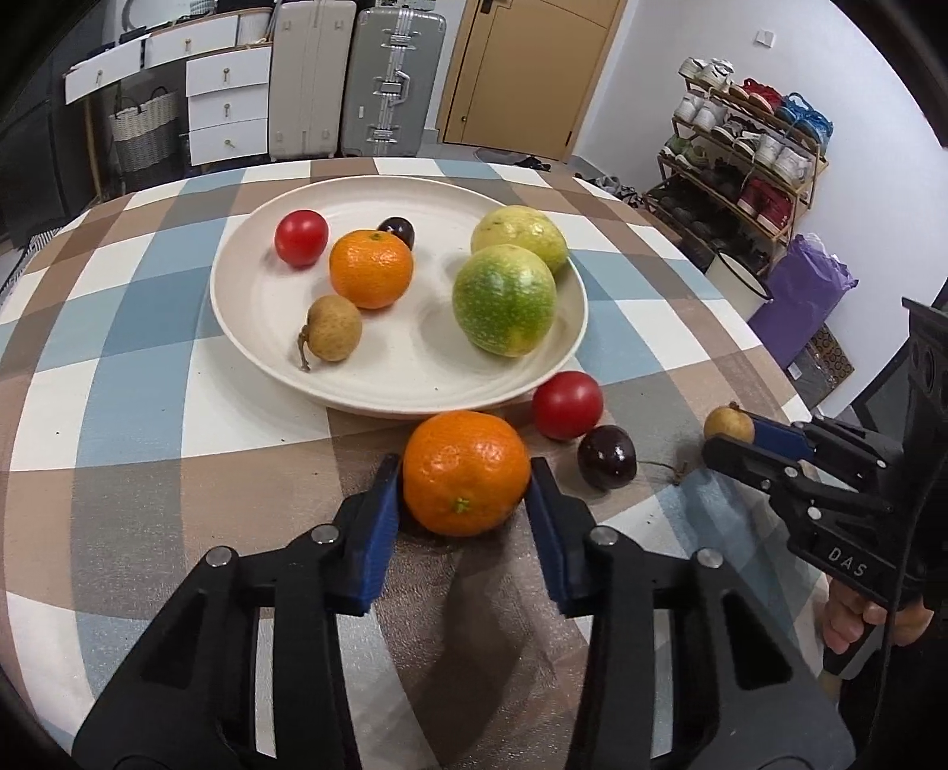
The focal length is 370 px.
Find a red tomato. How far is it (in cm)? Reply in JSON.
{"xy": [567, 402], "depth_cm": 13.9}
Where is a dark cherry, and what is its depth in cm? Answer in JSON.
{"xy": [607, 450], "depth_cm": 13.2}
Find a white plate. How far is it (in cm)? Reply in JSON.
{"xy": [413, 362], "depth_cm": 16.3}
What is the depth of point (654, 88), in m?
1.443
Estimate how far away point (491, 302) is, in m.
0.146
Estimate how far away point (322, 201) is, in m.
0.214
